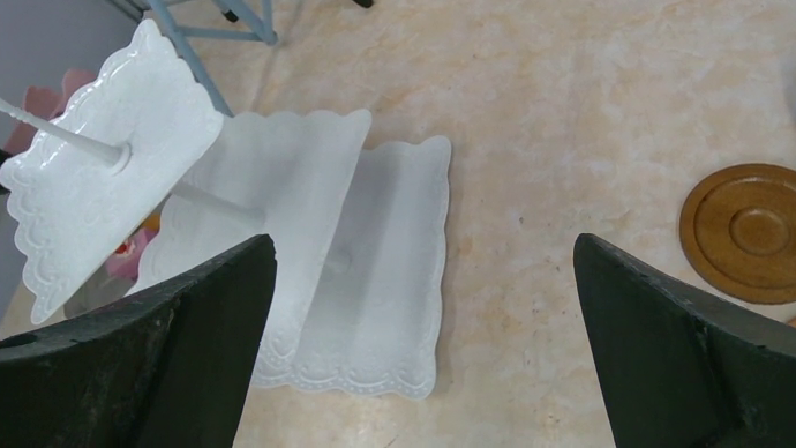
If air were blown at the brown coaster at column 765, row 233 from the outside inward toward the photo's middle, which way would the brown coaster at column 765, row 233 be pushed, right or left?
Left.
Which way should the brown coaster at column 765, row 233 be pushed to move it toward the nearest side edge of the photo, right or left?
Right.
